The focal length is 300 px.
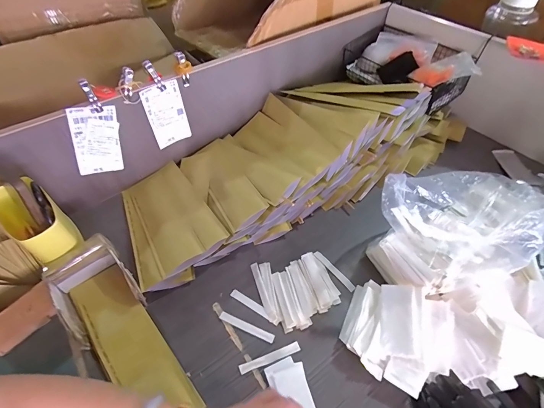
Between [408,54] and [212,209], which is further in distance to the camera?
[408,54]

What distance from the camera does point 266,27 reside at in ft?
2.143

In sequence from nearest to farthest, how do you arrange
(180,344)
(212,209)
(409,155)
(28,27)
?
(180,344) < (212,209) < (409,155) < (28,27)

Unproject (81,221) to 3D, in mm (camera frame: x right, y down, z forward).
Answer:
(-397, 36, 630)

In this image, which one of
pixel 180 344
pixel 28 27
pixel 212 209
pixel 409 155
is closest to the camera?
pixel 180 344

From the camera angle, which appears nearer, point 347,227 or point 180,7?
point 347,227

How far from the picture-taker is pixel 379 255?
502 mm

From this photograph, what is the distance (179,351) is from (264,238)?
0.232 meters

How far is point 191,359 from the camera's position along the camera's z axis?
440mm

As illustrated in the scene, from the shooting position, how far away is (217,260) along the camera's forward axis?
1.760 ft

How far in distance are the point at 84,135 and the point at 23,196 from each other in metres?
0.159

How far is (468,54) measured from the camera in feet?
2.197

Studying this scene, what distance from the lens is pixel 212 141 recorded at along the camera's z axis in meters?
0.710

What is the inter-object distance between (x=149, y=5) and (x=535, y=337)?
208.8 cm

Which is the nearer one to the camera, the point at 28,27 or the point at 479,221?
the point at 479,221

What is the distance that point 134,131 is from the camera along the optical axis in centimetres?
59.3

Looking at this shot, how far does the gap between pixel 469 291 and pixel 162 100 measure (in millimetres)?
609

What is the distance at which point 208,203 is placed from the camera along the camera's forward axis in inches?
23.09

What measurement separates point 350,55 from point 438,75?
234 millimetres

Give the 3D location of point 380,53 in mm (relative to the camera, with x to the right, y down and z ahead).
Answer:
(268, -372, 747)

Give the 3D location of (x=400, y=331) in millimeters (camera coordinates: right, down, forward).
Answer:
(178, 176, 417)

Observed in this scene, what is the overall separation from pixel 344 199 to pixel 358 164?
0.075 metres

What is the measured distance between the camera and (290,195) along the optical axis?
539 mm
